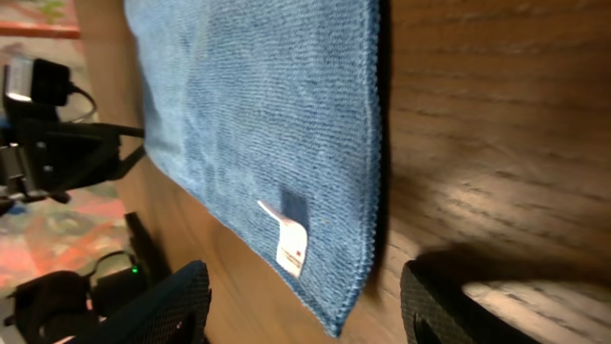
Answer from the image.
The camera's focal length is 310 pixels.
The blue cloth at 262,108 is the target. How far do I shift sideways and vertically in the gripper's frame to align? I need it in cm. left 1.8 and up 3.9
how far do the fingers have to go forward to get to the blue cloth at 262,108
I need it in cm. 6.6
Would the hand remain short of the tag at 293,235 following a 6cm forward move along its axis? no
